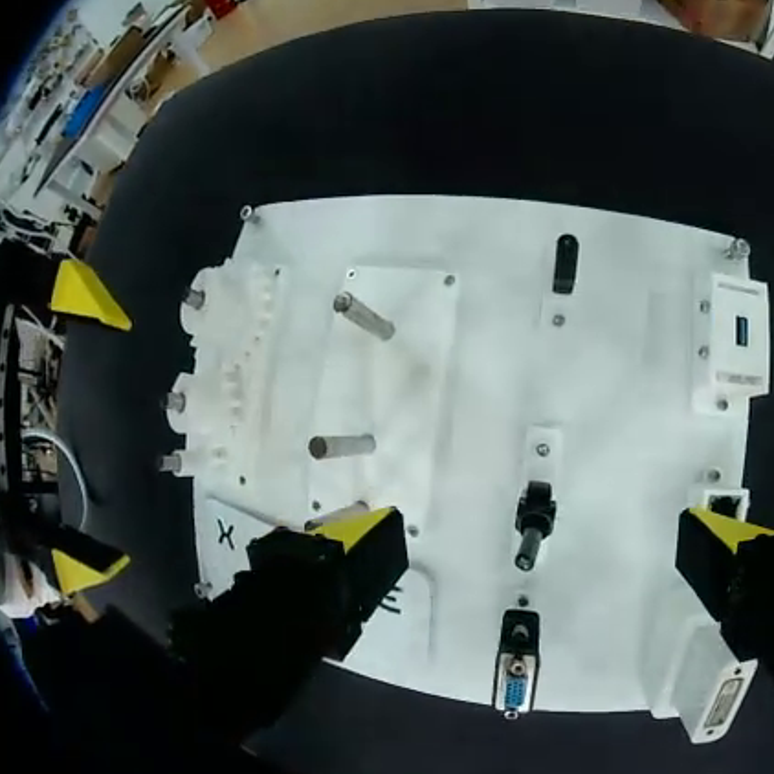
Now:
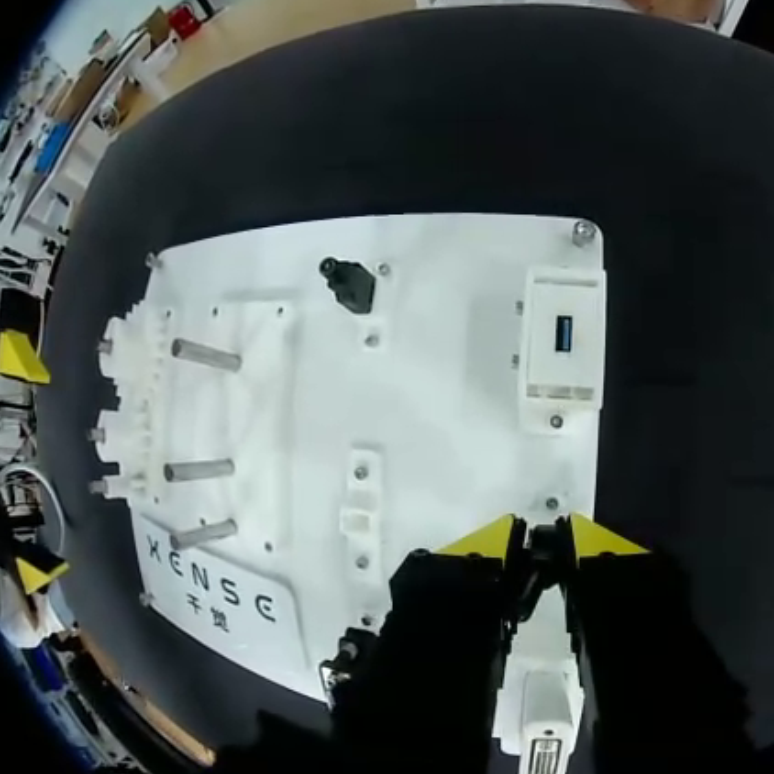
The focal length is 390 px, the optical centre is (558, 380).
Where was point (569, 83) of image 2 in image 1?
[698, 109]
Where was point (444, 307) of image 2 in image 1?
[625, 297]
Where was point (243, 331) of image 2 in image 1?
[393, 297]
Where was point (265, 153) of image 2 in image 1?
[388, 120]
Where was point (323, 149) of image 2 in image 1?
[465, 127]
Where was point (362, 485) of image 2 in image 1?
[542, 462]
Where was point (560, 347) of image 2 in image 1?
[739, 342]
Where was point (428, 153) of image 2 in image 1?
[585, 151]
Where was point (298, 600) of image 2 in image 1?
[435, 588]
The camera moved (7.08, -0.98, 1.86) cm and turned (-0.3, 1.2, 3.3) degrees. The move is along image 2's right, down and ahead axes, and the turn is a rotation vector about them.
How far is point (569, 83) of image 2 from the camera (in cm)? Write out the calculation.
In image 1: (698, 109)
Lens distortion: too large to triangulate
Estimated depth ≈ 17.9 cm
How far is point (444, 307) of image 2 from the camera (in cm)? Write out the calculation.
In image 1: (625, 297)
Lens distortion: small
With the camera's turn undone = (625, 297) rotated by (0.3, -1.2, -3.3) degrees = (612, 292)
Disparity in x = 612 − 444 = 168 px
Pixels from centre = 612 − 558 = 54 px
Depth = (focal length × move right − pixels from centre × move ahead) ÷ disparity = (390 × 7.08 − 54 × 1.86) ÷ 168 = (2761.2 − 100.44) ÷ 168 = 2660.76 ÷ 168 = 15.8 cm
